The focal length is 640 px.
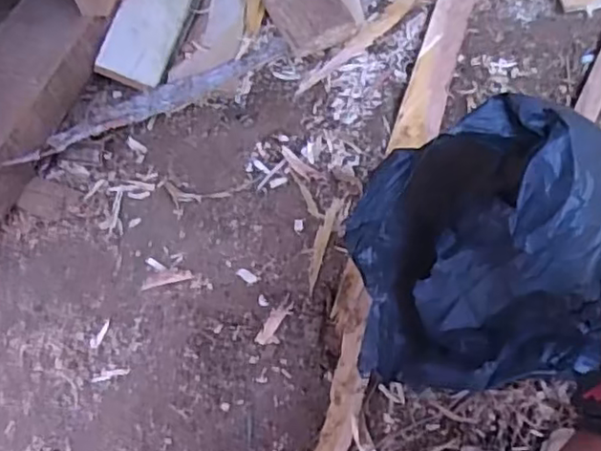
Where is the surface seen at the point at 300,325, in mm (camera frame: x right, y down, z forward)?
(0, 103, 655)

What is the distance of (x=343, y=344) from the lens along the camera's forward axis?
624 mm

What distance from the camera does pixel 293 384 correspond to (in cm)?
63.5

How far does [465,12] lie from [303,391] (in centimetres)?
51.7

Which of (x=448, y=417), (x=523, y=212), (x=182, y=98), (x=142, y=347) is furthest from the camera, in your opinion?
(x=182, y=98)

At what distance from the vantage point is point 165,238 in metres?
0.733

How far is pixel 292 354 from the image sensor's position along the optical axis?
2.120ft

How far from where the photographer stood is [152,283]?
71.6cm

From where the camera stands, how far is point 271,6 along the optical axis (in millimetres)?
849

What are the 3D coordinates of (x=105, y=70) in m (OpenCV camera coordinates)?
(-0.245, -0.195, 0.821)

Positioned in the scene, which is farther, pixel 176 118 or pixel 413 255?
pixel 176 118

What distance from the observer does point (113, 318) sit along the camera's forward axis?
711mm

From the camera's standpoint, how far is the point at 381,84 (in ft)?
2.574

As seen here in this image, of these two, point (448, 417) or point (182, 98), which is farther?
point (182, 98)

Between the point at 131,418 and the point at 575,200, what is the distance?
48.4 cm

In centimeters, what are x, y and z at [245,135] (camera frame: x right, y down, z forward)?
(-6.7, -10.9, 78.2)

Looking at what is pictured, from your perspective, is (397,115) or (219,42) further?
(219,42)

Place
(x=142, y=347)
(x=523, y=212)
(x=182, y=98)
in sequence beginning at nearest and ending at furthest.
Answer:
(x=523, y=212) → (x=142, y=347) → (x=182, y=98)

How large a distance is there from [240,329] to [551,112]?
0.370 metres

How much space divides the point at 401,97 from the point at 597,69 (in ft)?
0.743

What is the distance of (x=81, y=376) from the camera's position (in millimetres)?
692

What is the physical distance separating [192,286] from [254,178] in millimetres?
145

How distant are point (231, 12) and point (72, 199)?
32.2 cm
